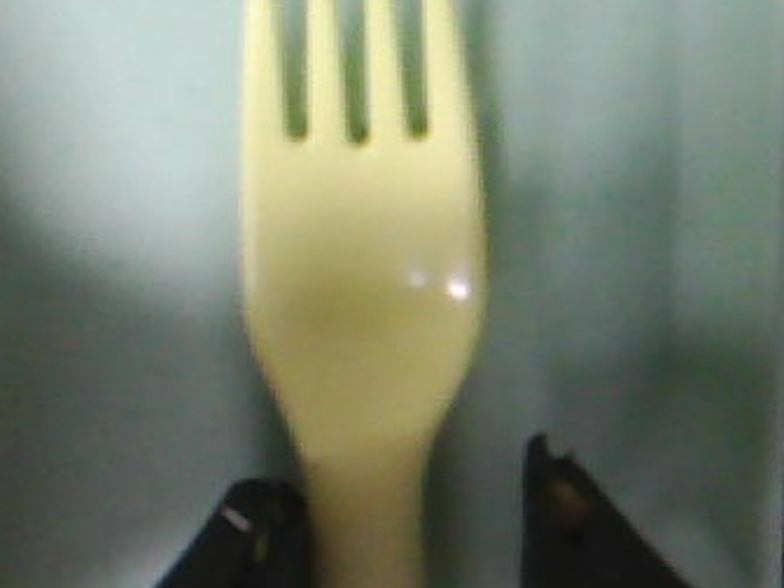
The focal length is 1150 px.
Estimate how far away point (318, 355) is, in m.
0.117
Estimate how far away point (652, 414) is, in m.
0.124
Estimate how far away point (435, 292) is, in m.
0.116
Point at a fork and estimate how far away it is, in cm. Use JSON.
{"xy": [362, 225], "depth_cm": 11.6}
